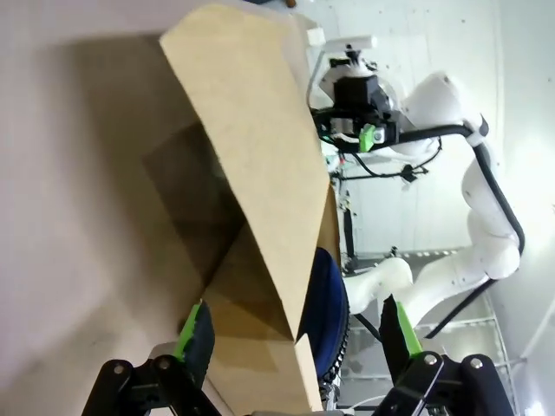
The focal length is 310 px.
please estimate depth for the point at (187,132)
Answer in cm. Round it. 24 cm
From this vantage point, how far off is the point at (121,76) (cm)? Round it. 16 cm
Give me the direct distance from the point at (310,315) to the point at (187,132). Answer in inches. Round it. 8 in
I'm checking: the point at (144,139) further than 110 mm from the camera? yep
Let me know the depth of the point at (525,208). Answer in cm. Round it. 229 cm
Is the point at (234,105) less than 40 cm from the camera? yep
